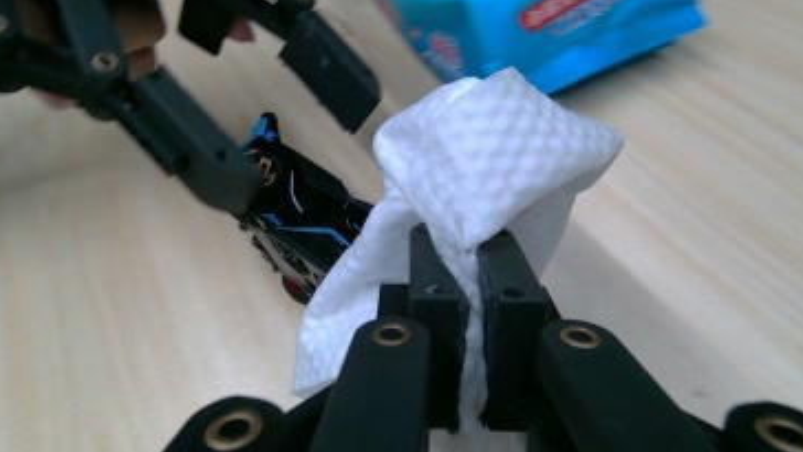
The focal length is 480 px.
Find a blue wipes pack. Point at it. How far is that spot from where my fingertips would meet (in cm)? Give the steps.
Where the fingertips would meet: at (447, 250), depth ≈ 11.2 cm
Blue wipes pack: at (557, 18), depth ≈ 20.7 cm
Forward = object depth - fingertip depth = 20.7 - 11.2 = 9.5 cm
Right of the fingertips ≈ 5.5 cm
Down from the fingertips ≈ -9.5 cm
Straight-line distance = sqrt(forward^2 + right^2 + down^2) = sqrt(9.5^2 + 5.5^2 + (-9.5)^2) = 14.5 cm
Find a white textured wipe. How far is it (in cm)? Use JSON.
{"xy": [490, 155], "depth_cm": 9.1}
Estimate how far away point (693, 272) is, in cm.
17.7
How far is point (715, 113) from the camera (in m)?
0.219
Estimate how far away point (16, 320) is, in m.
0.215
